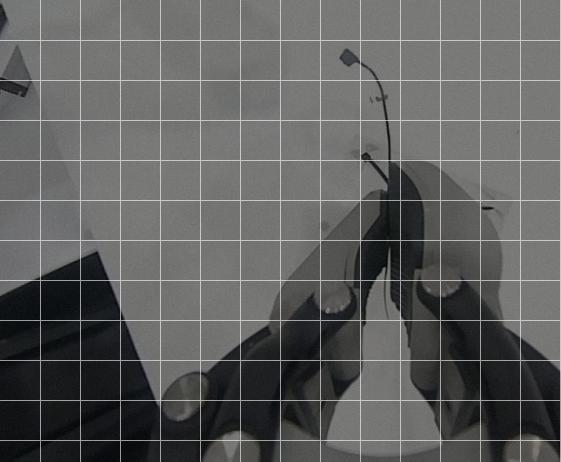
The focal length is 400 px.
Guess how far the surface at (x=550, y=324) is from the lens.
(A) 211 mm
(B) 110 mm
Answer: A
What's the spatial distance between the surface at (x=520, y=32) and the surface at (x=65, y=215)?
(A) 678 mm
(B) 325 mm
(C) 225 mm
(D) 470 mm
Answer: A
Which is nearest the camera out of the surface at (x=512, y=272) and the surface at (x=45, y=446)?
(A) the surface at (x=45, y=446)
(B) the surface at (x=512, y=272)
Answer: B
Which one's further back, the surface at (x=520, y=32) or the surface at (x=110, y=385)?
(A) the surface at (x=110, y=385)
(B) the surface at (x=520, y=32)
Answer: A
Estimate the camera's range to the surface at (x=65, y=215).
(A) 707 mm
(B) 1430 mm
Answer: A
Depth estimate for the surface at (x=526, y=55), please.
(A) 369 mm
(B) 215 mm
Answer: B
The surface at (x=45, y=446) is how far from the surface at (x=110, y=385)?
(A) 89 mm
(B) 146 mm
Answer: A
